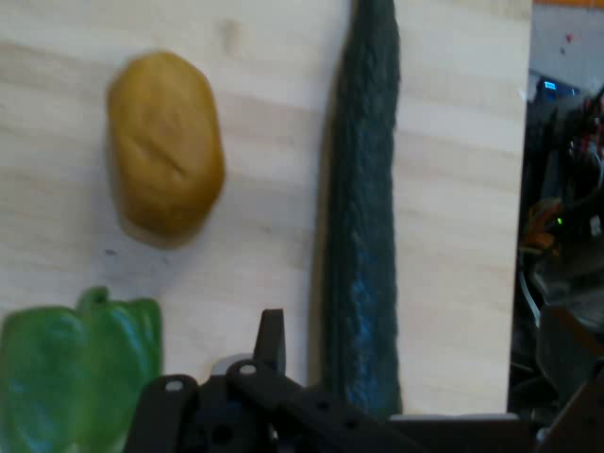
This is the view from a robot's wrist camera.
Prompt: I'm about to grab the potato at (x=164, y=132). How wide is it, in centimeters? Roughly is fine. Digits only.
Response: 5

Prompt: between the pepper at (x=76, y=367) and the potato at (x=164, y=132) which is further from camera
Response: potato

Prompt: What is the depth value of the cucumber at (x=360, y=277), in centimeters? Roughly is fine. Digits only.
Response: 28

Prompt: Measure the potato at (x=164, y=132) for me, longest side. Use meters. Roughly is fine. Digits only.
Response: 0.09

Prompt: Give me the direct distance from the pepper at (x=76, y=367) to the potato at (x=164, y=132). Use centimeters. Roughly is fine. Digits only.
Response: 11

